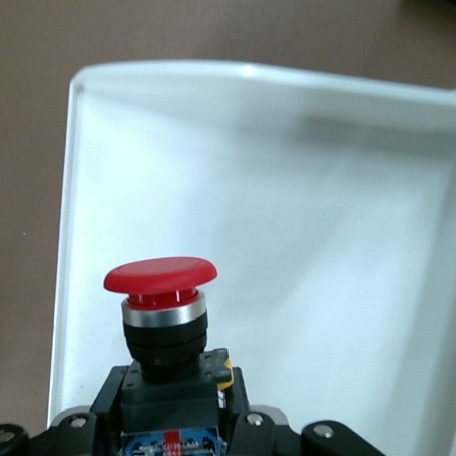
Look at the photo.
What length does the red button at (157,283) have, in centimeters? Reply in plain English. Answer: It measures roughly 3.7cm.
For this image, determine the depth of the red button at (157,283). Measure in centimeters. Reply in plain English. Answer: 12.8cm or so.
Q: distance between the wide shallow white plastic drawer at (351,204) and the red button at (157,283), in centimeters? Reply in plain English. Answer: About 16.5cm apart.
